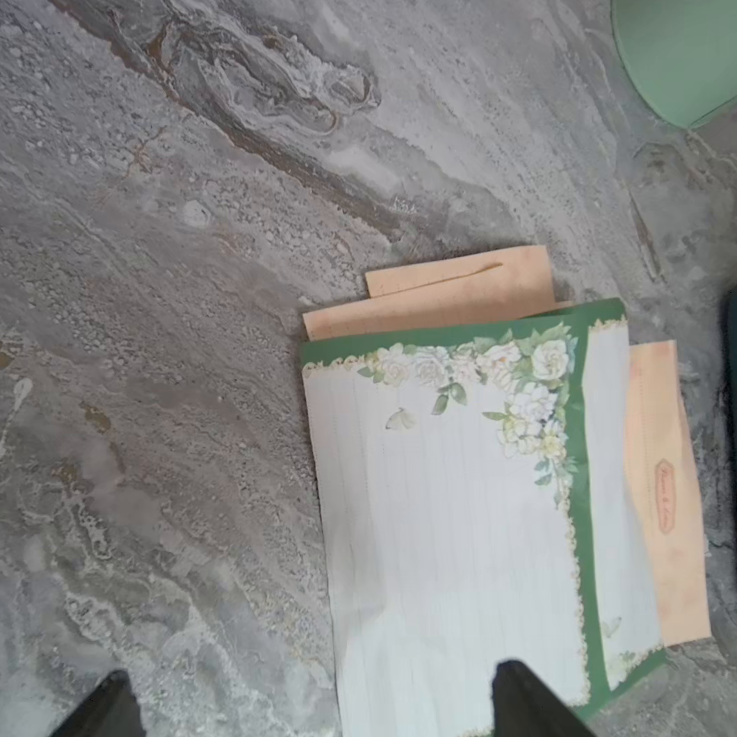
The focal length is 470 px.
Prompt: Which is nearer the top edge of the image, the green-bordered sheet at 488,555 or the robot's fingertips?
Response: the green-bordered sheet at 488,555

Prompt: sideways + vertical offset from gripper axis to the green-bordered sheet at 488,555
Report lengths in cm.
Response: 7.1cm to the right and 4.6cm down

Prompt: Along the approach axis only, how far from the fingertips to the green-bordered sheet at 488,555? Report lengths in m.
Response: 0.085m

